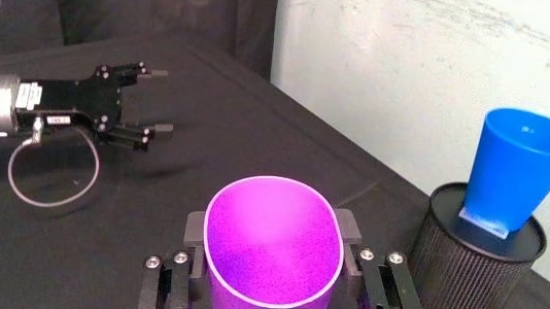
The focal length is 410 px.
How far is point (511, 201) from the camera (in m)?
0.297
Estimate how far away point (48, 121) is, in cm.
39.4
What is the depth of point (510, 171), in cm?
28.6
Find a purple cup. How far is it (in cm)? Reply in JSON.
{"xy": [274, 250], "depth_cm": 17.0}
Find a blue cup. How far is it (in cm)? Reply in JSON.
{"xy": [523, 151], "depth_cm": 27.4}
